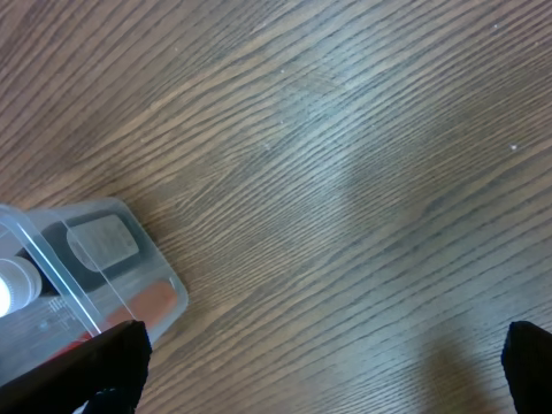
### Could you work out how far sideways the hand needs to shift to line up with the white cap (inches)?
Left by 6.8 inches.

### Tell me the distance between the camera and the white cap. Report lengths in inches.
7.8 inches.

